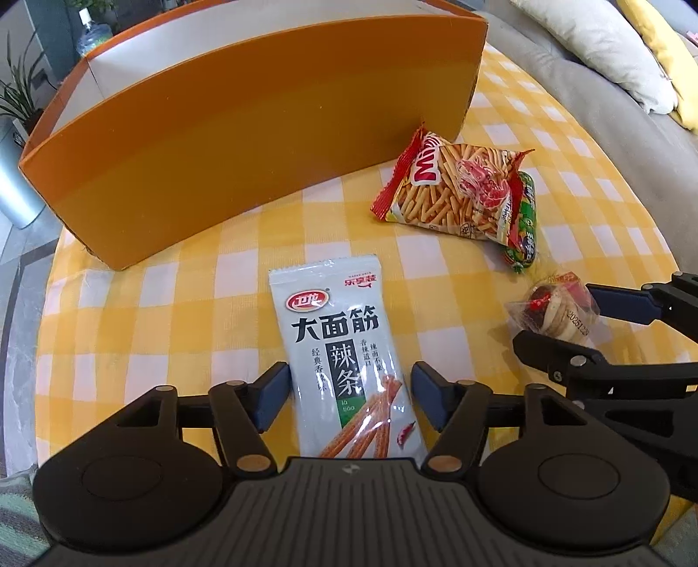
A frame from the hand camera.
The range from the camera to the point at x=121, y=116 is 10.6 centimetres.
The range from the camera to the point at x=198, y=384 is 15.4 centimetres.
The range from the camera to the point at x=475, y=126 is 25.3 centimetres.
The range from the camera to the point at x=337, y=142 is 19.1 centimetres.
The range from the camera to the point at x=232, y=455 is 6.2 centimetres.
